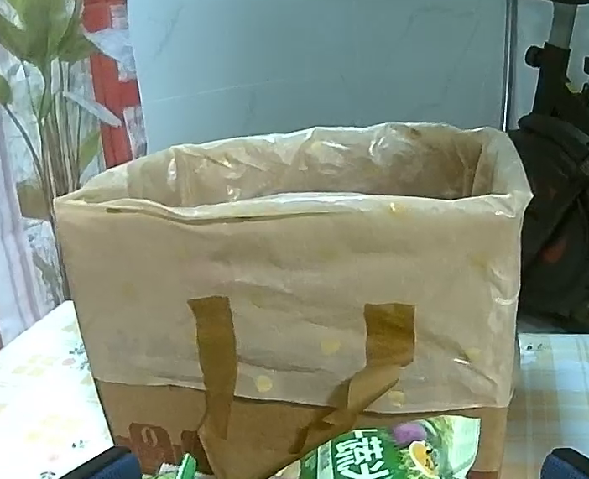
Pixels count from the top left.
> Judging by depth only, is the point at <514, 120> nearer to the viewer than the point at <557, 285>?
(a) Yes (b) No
(b)
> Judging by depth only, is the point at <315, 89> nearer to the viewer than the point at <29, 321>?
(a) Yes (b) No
(b)
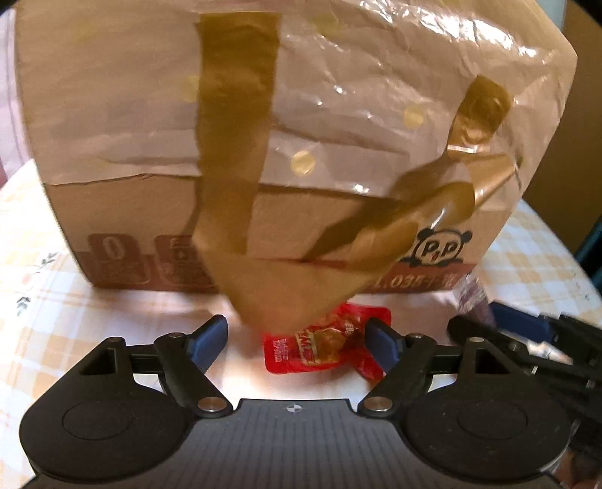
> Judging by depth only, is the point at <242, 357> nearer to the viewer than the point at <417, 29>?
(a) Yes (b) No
(b)
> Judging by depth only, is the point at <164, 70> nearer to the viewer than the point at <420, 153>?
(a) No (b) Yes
(b)
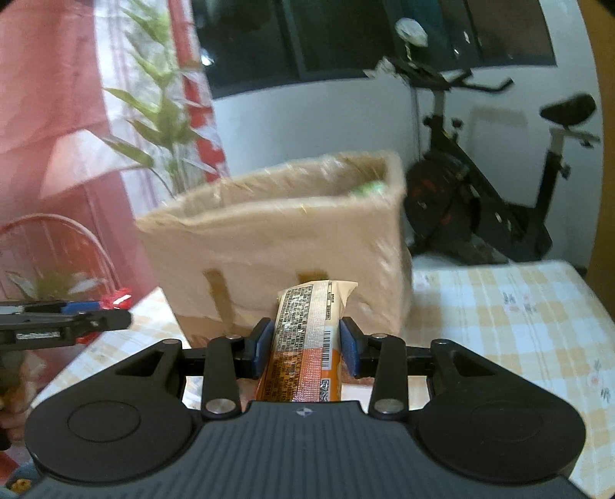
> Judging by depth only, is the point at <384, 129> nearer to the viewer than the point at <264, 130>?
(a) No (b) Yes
(a)
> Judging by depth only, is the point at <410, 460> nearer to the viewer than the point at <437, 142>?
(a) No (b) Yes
(b)
